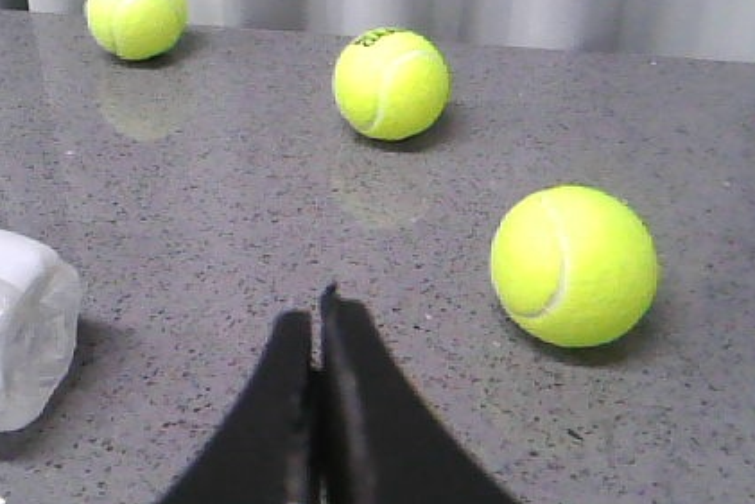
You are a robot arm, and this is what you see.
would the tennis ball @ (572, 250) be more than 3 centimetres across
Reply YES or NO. YES
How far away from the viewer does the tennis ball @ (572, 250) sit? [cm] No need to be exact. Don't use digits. thirty-four centimetres
